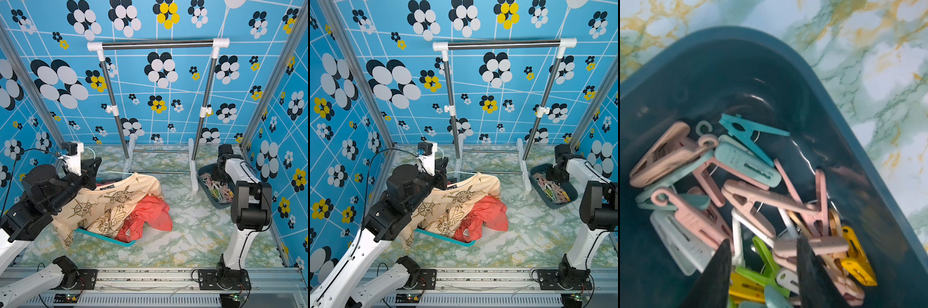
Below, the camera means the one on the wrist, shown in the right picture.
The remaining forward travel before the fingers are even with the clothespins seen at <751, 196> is 0.042 meters.
